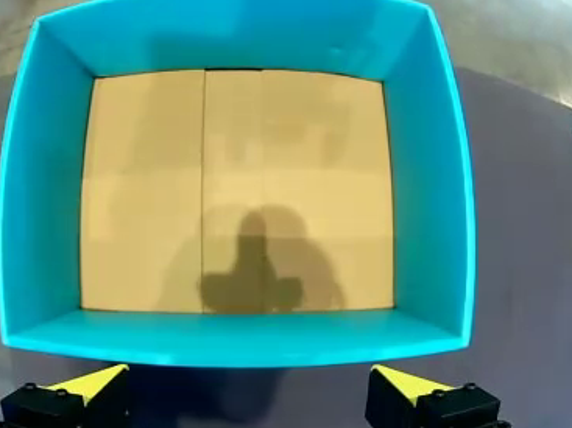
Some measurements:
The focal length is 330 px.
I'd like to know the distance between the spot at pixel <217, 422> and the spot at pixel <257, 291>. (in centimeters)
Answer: 16.4
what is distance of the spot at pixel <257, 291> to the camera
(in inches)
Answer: 13.1
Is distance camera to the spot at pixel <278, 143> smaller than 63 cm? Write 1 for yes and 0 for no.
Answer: 1
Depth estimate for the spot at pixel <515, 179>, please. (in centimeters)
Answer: 39.4
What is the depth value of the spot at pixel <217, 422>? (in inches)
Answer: 12.4
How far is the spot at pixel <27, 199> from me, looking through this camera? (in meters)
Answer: 0.220
